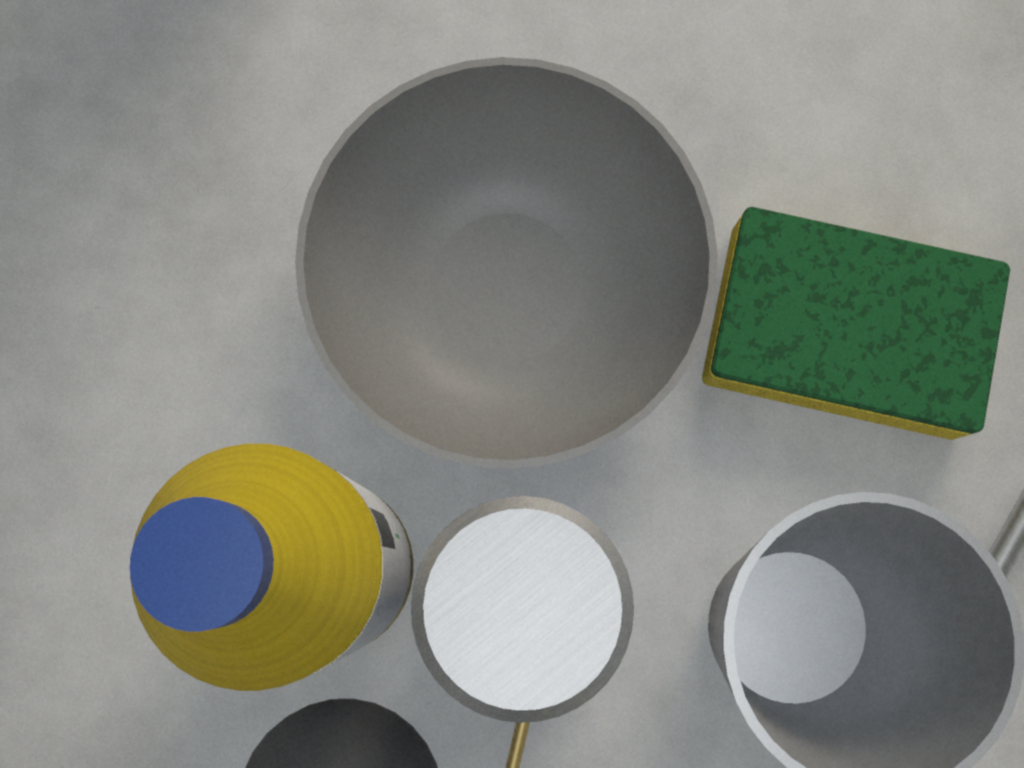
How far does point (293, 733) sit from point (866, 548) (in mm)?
210

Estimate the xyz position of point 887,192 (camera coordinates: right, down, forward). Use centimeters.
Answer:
(15.4, -7.9, 50.5)

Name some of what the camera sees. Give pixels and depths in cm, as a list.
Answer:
- bowl (506, 262): 49.6 cm
- bottle (286, 565): 30.3 cm

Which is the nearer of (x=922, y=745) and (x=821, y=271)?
(x=922, y=745)

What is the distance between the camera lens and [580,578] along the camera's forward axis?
0.36 metres

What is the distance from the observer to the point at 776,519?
48.5 centimetres

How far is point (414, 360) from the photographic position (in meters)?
0.48

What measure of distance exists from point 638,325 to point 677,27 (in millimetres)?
133

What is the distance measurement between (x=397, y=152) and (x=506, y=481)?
0.446 ft

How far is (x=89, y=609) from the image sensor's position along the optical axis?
47.8 centimetres

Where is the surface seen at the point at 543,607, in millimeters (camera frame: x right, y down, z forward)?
(9, 65, 359)

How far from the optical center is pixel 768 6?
20.37 inches

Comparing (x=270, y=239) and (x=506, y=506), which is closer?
(x=506, y=506)

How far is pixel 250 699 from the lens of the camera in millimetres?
473

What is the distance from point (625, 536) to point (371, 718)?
124 mm

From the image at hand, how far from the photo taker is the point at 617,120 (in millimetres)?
469

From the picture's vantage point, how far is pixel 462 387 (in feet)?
1.59
